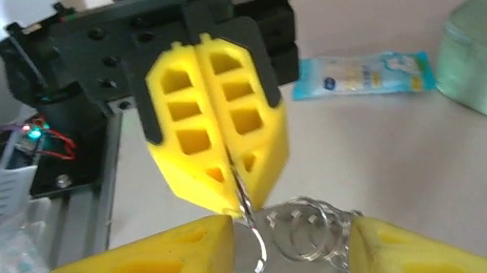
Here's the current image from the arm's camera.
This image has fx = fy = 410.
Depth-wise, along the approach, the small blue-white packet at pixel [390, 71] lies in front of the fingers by 0.405 m.
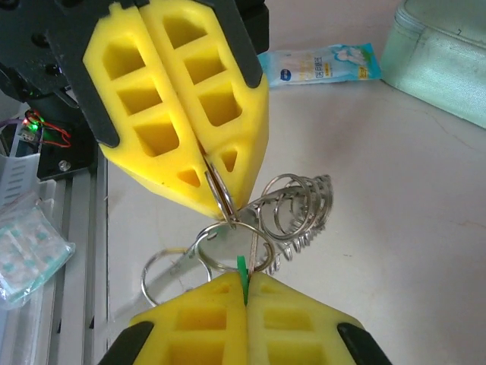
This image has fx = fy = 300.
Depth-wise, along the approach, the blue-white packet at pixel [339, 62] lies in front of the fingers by 0.382 m.
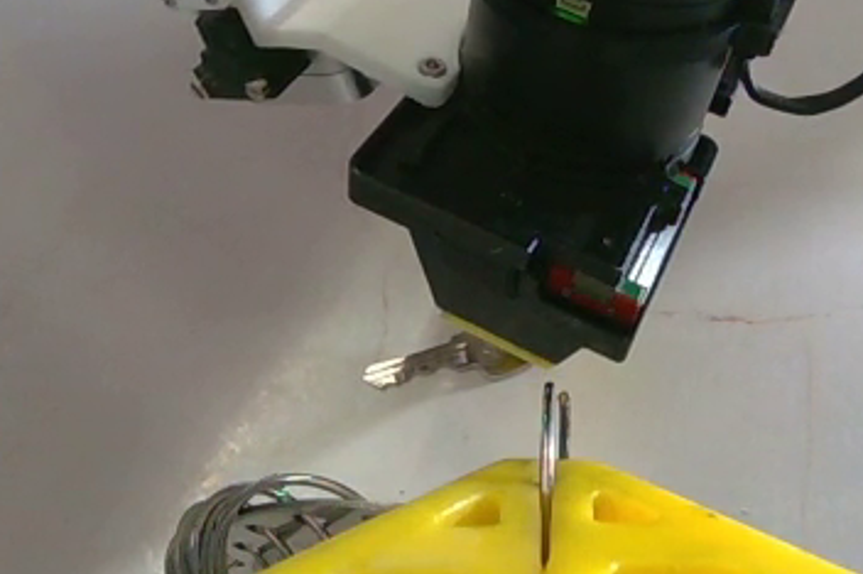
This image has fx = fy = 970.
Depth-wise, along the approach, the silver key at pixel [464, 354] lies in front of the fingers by 0.172 m.
